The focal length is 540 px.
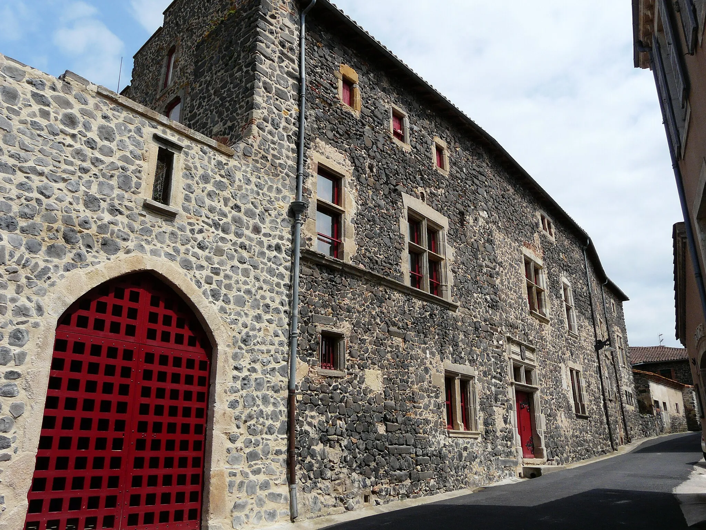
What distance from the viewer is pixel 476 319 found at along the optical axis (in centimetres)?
1182

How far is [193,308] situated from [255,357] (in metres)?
1.07

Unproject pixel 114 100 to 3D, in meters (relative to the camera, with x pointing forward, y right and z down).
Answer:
(6.20, -2.75, -1.90)

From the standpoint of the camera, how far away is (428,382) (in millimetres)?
9836

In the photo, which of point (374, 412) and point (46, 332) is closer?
point (46, 332)

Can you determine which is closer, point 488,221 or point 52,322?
point 52,322

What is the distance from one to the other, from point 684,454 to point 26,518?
15.8m

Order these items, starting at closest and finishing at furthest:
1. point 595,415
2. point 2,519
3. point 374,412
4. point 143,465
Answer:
point 2,519
point 143,465
point 374,412
point 595,415

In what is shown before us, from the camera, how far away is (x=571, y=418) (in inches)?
613

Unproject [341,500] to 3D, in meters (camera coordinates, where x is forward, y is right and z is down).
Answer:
(7.57, -0.16, 3.32)

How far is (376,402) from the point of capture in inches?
339

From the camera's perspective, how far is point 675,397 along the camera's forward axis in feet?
103

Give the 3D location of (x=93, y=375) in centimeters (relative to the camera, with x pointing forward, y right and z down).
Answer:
(559, -270, 115)

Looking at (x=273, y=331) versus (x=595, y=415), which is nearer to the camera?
(x=273, y=331)

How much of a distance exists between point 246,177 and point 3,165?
2.99m

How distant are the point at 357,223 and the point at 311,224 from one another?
1.17m

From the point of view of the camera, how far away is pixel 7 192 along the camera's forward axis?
5.18 m

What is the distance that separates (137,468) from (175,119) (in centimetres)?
642

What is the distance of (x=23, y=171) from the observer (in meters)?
5.34

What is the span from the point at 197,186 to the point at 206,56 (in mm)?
3758

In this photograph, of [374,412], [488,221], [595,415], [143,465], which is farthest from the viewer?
[595,415]

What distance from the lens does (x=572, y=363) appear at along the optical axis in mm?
16859

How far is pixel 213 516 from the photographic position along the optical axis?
6082mm
